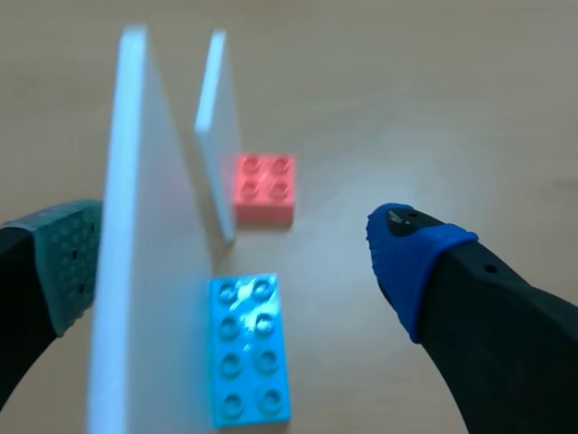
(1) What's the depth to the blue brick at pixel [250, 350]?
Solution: About 18.8 centimeters.
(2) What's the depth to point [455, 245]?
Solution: About 9.5 centimeters.
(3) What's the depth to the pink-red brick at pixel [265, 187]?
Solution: About 23.4 centimeters.
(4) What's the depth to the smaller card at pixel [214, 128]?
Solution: About 16.9 centimeters.
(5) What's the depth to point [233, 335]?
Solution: About 18.9 centimeters.
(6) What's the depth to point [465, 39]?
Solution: About 33.3 centimeters.
